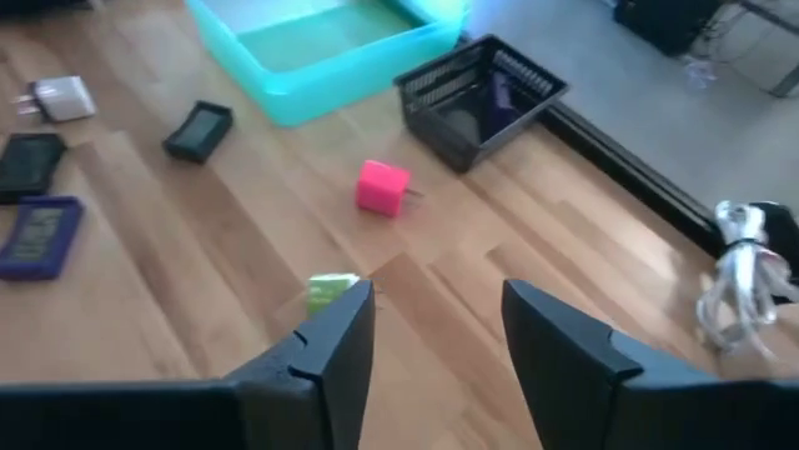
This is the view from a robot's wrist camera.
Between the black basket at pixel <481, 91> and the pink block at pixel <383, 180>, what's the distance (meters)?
0.202
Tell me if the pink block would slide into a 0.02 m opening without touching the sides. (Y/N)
N
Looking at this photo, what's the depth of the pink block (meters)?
0.333
